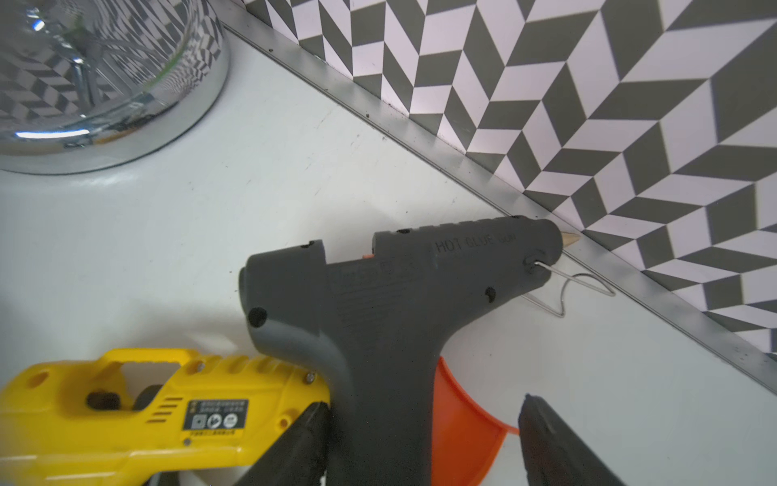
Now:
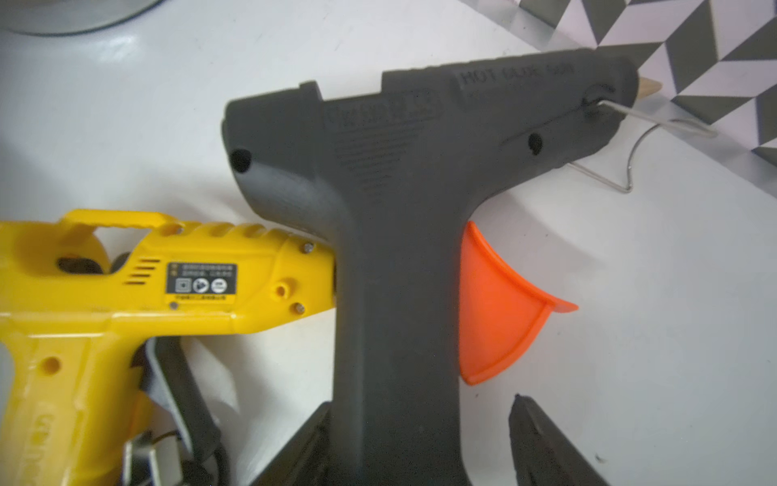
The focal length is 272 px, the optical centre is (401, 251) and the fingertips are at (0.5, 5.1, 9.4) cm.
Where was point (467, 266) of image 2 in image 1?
[437, 398]
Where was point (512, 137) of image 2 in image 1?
[473, 292]
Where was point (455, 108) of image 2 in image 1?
[431, 271]
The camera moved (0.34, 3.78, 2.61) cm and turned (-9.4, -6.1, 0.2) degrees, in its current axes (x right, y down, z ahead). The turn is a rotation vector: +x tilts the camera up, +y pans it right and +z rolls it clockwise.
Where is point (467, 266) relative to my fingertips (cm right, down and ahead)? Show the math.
Match in image 1: (437, 398)
Lens distortion: small, but non-square pixels can throw off triangulation
Depth ≈ 10.5 cm
Right of the camera = (x - centre x) * depth / focal length = (467 - 401) * 10.5 / 272 = 2.5 cm
Down from the camera = (y - centre y) * depth / focal length = (266 - 251) * 10.5 / 272 = 0.6 cm
From the fingertips = (right, down, depth) - fingertips = (2.5, 0.6, 10.5) - (0.5, 5.1, 9.4) = (2.0, -4.5, 1.1) cm
Between the fingers? no
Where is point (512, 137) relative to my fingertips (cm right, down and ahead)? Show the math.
Match in image 1: (473, 292)
Lens distortion: small, but non-square pixels can throw off triangulation
Depth ≈ 9.9 cm
Right of the camera ≈ 4.0 cm
Down from the camera ≈ -3.9 cm
From the fingertips = (right, down, depth) - fingertips = (4.0, -3.9, 9.9) - (0.5, 5.1, 9.4) = (3.5, -9.0, 0.5) cm
Between the fingers? no
